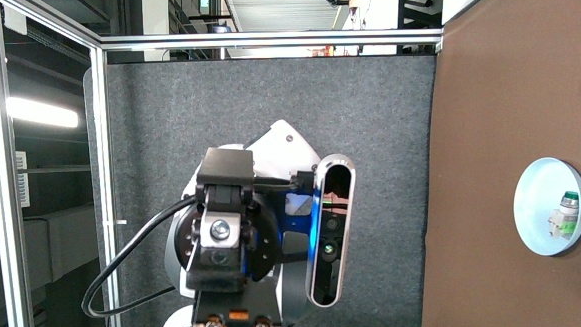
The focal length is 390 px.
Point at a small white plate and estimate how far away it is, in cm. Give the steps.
Pixel: (546, 179)
Edges: (547, 157), (547, 255)
Span in pixels = 255 − 157 = 98 px
Actual span ≈ 18.6 cm
Depth = focal length × actual span / span in pixels = 390 × 18.6 / 98 = 74.0 cm
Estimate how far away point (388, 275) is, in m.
1.46
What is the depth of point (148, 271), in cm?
152.3
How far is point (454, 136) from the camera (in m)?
1.18
